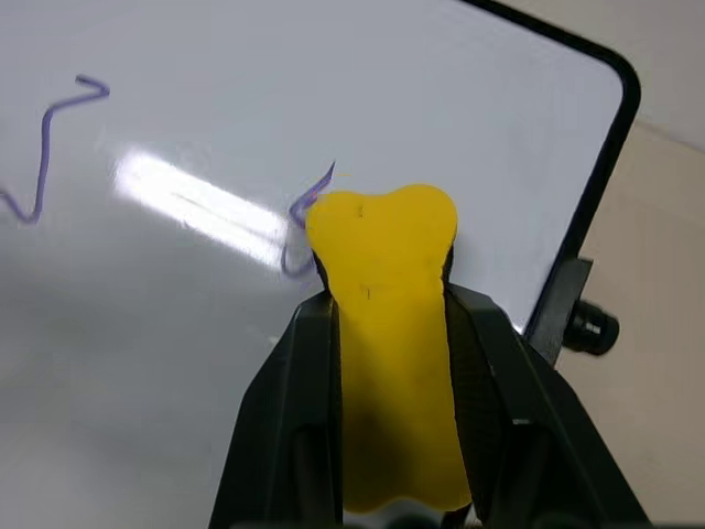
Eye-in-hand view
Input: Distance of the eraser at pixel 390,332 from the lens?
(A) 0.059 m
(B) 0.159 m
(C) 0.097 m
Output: (C)
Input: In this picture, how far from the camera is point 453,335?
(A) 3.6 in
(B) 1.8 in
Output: (A)
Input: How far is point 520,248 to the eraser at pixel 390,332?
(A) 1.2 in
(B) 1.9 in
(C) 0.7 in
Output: (B)
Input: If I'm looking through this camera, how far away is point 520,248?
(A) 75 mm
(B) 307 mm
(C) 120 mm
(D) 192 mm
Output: (C)
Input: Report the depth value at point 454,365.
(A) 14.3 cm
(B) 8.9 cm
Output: (B)
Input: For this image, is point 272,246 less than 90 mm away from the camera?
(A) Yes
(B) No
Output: (B)
